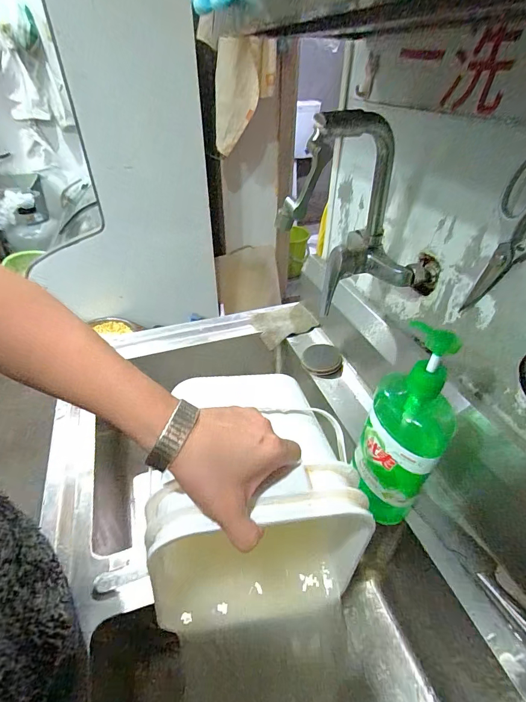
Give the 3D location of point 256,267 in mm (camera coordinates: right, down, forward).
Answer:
(-34, -449, 1914)

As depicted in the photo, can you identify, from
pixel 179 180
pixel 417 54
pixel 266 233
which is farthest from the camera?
pixel 266 233

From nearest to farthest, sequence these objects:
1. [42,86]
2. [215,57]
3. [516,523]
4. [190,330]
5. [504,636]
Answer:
[504,636] < [516,523] < [190,330] < [215,57] < [42,86]

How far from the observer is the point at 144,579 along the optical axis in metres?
0.445

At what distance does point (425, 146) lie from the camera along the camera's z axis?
0.520 metres

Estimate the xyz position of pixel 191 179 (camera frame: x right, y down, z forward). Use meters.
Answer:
(-0.306, -0.737, 1.536)

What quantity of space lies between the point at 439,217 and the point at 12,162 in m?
2.671

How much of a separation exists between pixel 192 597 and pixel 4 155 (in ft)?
8.967

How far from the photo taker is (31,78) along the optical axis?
1988 mm

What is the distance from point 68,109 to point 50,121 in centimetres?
13.3

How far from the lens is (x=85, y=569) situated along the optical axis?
0.447 metres

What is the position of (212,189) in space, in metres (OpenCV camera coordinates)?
(-0.245, -0.776, 1.727)

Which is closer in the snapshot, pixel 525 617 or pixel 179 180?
pixel 525 617

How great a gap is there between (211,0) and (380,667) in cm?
93.5

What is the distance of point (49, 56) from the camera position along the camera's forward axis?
6.257 feet

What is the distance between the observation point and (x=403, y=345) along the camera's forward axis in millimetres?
629

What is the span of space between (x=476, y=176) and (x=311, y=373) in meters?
0.429

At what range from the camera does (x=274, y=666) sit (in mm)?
520

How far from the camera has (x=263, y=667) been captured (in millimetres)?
521

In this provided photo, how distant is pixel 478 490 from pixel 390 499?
126mm

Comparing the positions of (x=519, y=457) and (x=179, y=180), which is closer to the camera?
(x=519, y=457)

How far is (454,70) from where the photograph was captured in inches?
17.71

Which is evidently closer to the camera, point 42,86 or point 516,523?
point 516,523
